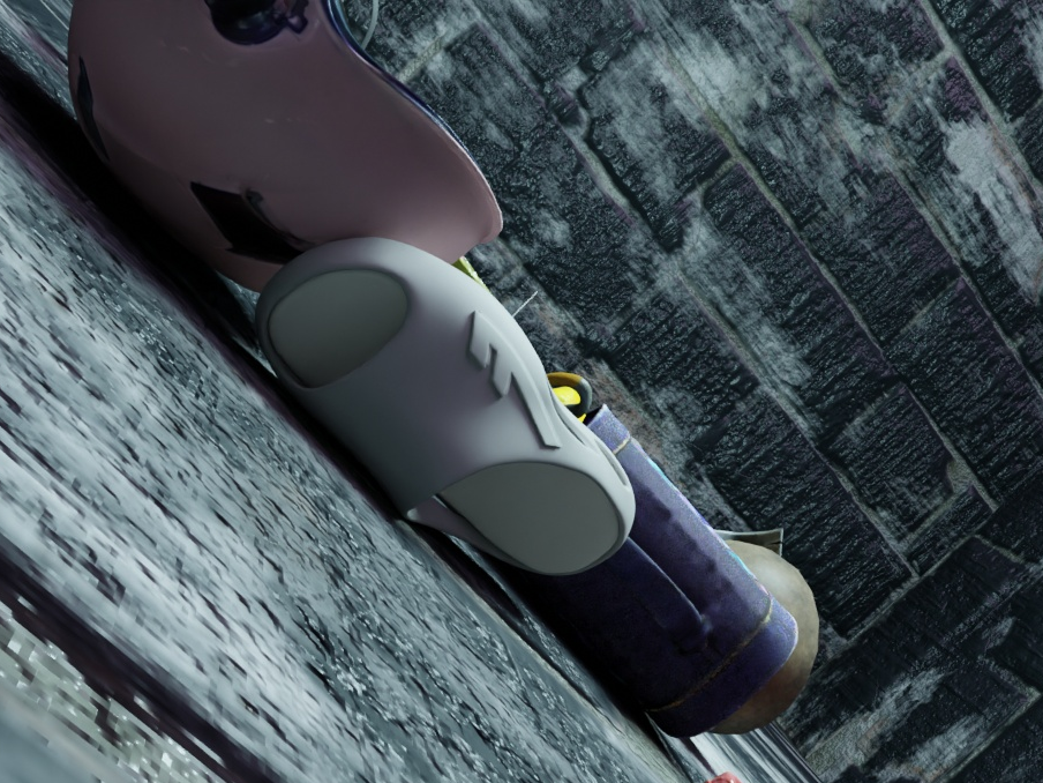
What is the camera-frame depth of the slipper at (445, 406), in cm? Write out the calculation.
Opposite edges: (302, 253), (593, 568)
Physical size across the view ≈ 22.2 cm
Size in the image = √((593 − 302)² + (568 − 253)²) = 429 px
Focal length ≈ 1060 px
Depth = focal length × physical size ÷ size in the image = 1060 × 22.2 ÷ 429 = 54.9 cm
